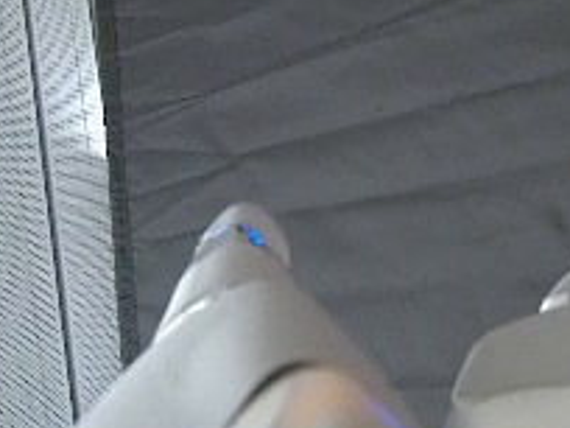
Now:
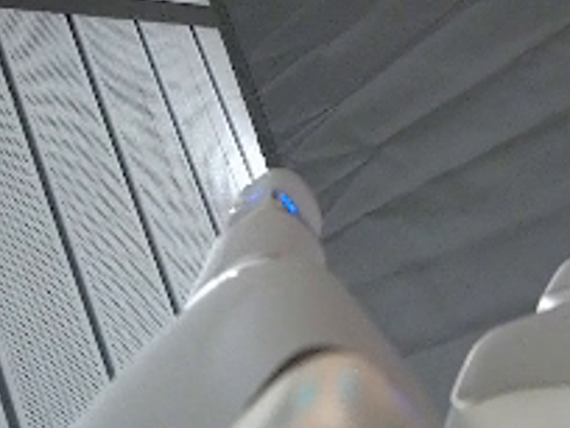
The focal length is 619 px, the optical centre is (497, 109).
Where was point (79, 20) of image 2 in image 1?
out of view
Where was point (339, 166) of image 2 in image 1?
[190, 164]
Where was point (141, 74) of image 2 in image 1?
out of view
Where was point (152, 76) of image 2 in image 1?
out of view
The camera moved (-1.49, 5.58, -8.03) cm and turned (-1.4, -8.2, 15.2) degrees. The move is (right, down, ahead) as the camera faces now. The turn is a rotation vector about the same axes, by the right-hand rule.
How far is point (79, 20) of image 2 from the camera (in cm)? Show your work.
Same point in image 1: out of view, so can't triangulate
Depth ≈ 168.8 cm
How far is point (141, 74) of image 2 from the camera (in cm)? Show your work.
Same point in image 1: out of view, so can't triangulate
Depth ≈ 177.9 cm
